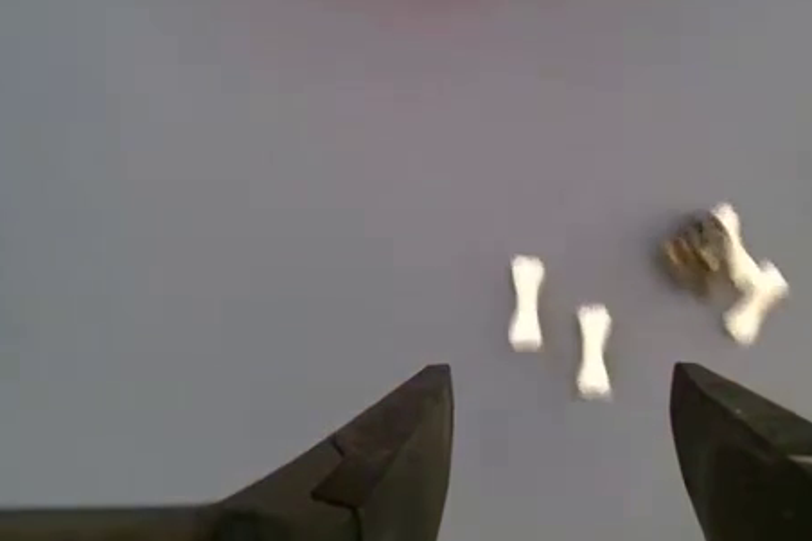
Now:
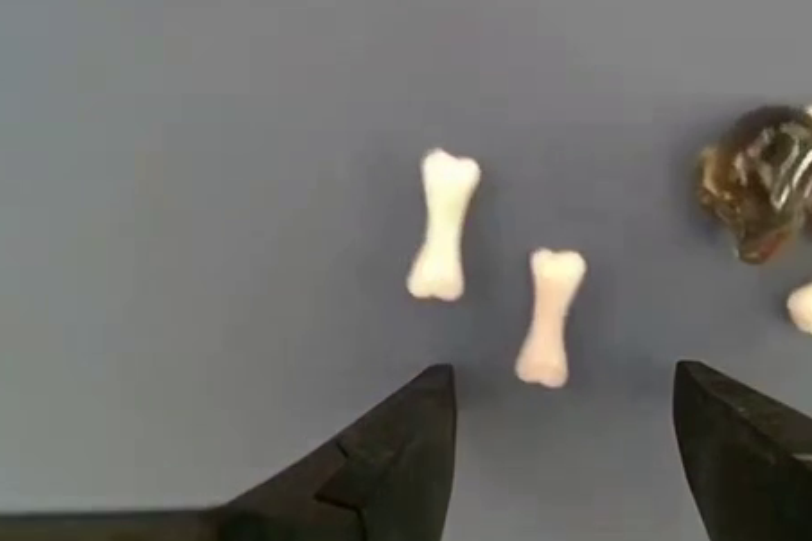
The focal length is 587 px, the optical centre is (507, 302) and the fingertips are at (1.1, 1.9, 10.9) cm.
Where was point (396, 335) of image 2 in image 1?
[504, 382]
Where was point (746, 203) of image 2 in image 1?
[694, 266]
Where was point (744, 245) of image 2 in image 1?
[697, 290]
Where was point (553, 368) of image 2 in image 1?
[600, 384]
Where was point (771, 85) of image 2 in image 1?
[691, 202]
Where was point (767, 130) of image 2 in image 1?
[697, 225]
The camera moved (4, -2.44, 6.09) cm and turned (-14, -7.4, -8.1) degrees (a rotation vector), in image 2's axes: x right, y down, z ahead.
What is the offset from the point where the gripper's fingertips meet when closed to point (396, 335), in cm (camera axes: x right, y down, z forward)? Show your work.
Match in image 1: (504, 382)
Lens distortion: small
Without the rotation = (504, 382) rotated by (14, 7.4, 8.1) degrees = (579, 242)
Disparity in x = 579 - 396 = 183 px
Pixels from centre = 579 - 507 = 72 px
Depth = (focal length * move right - pixels from centre * move ahead) / disparity = (587 * 4 - 72 * 6.09) / 183 = (2348 - 438.48) / 183 = 1909.52 / 183 = 10.4 cm
Right of the camera = (x - centre x) * depth / focal length = (396 - 507) * 10.4 / 587 = -2.0 cm
Down from the camera = (y - centre y) * depth / focal length = (335 - 302) * 10.4 / 587 = 0.6 cm
From the fingertips = (right, down, depth) - fingertips = (-2.0, 0.6, 10.4) - (1.1, 1.9, 10.9) = (-3.1, -1.3, -0.5) cm
Between the fingers? maybe
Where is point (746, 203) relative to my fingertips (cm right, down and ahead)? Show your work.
Match in image 1: (694, 266)
Lens distortion: small
Without the rotation = (694, 266) rotated by (14, 7.4, 8.1) degrees = (806, 147)
Disparity in x = 806 - 746 = 60 px
Pixels from centre = 806 - 507 = 299 px
Depth = (focal length * move right - pixels from centre * move ahead) / disparity = (587 * 4 - 299 * 6.09) / 60 = (2348 - 1820.91) / 60 = 527.09 / 60 = 8.8 cm
Right of the camera = (x - centre x) * depth / focal length = (746 - 507) * 8.8 / 587 = 3.6 cm
Down from the camera = (y - centre y) * depth / focal length = (203 - 302) * 8.8 / 587 = -1.5 cm
From the fingertips = (right, down, depth) - fingertips = (3.6, -1.5, 8.8) - (1.1, 1.9, 10.9) = (2.5, -3.4, -2.1) cm
Between the fingers? no
